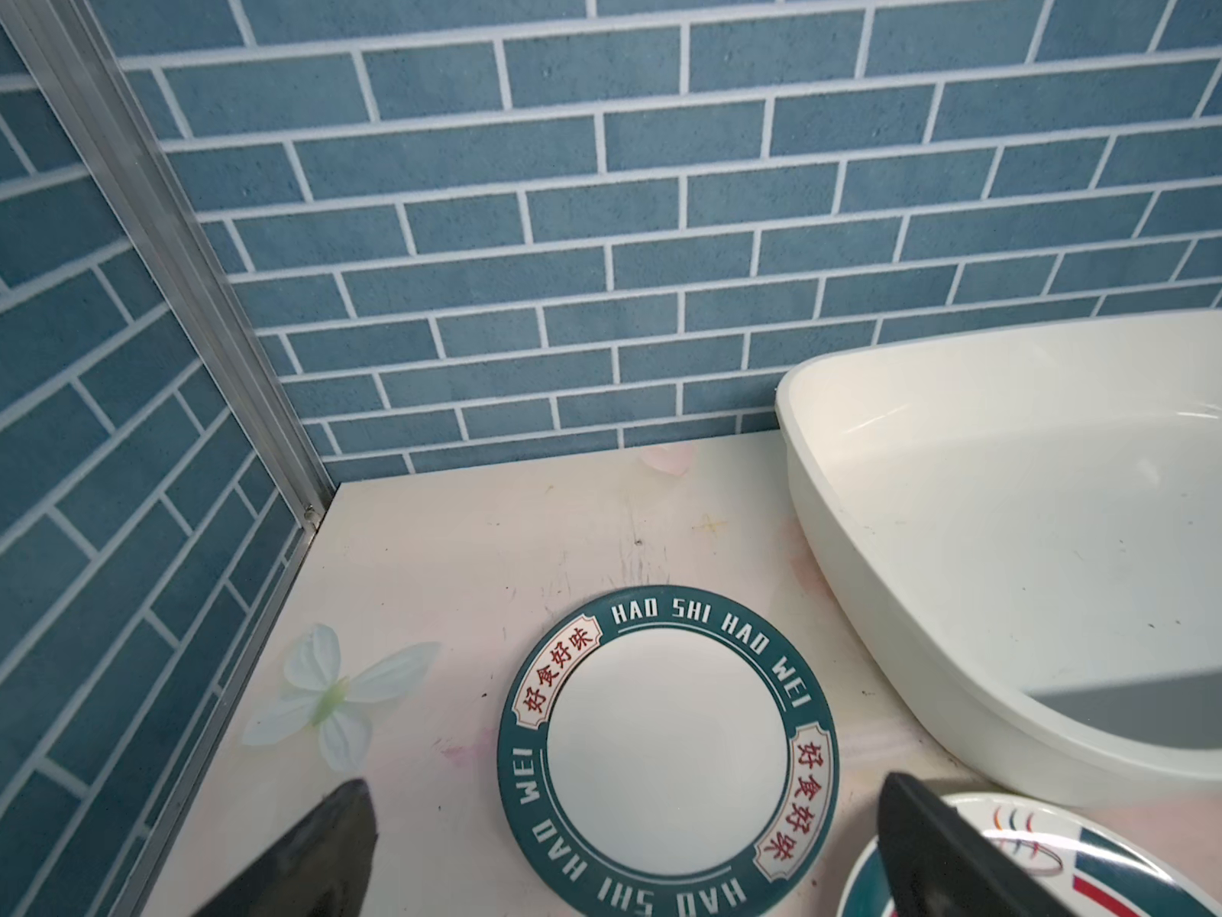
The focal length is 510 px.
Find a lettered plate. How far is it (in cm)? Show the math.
Pixel: (666, 756)
Edges: (498, 751), (837, 751)
Apparent span = 837 - 498 = 339 px
Real span: about 18.1 cm
Distance = focal length * real span / apparent span = 510 * 18.1 / 339 = 27.2 cm
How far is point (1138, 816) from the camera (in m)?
0.255
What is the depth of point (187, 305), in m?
0.391
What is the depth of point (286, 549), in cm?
49.2
